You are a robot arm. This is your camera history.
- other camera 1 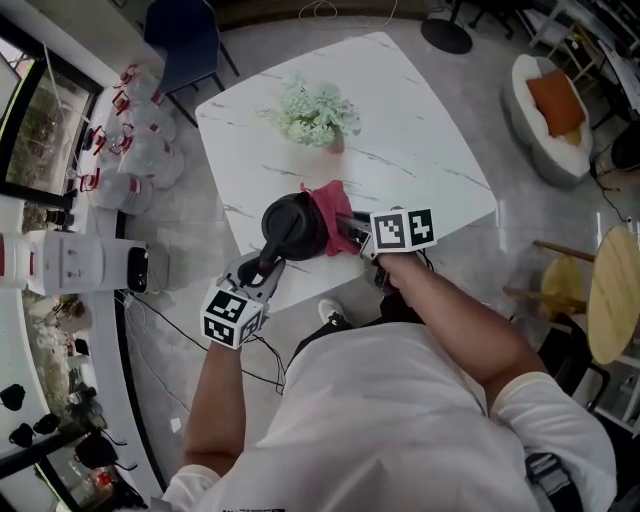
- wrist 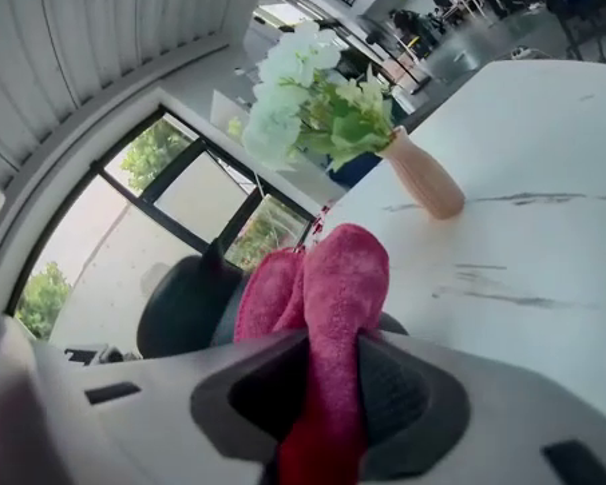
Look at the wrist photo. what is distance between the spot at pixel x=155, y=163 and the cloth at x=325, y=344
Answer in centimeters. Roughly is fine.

239

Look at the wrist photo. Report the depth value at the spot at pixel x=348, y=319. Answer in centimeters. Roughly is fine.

10

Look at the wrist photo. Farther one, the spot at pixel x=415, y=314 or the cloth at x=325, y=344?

spot at pixel x=415, y=314

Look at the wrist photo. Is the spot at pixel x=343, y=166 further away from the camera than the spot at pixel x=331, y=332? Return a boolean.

True

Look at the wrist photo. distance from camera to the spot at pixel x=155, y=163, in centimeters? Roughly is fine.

176

